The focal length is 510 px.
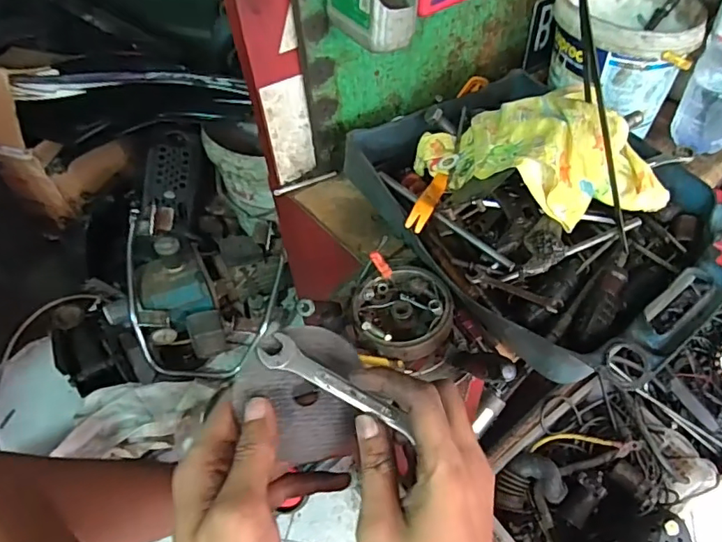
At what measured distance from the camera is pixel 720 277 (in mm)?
514

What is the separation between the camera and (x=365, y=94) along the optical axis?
2.342ft

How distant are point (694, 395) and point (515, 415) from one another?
1.431 ft

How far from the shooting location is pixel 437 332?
0.523 meters

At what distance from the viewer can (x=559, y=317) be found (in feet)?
1.759

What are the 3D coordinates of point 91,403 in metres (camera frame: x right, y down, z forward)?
(-0.527, 0.271, 1.129)

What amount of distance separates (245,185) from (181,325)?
353mm

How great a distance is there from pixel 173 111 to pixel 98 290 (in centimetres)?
47.9

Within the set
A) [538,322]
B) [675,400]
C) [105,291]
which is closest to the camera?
[538,322]

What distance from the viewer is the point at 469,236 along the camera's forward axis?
1.894 feet

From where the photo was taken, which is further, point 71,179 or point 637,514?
point 71,179

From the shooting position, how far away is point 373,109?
0.739 metres

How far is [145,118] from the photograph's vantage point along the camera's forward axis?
1.360m

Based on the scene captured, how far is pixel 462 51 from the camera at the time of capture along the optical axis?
78.6 cm

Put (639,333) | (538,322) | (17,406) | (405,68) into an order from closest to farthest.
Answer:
(639,333) < (538,322) < (405,68) < (17,406)

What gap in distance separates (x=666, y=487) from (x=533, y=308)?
720 mm

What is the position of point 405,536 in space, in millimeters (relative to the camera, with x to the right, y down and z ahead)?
(24, 136, 256)

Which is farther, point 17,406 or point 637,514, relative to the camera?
point 17,406

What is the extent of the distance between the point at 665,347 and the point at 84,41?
5.522 feet

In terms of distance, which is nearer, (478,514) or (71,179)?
(478,514)

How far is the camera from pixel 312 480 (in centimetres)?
31.8

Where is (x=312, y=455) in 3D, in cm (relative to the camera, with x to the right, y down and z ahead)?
(-2.6, 10.8, 30.2)

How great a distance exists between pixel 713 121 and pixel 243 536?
2.829 feet
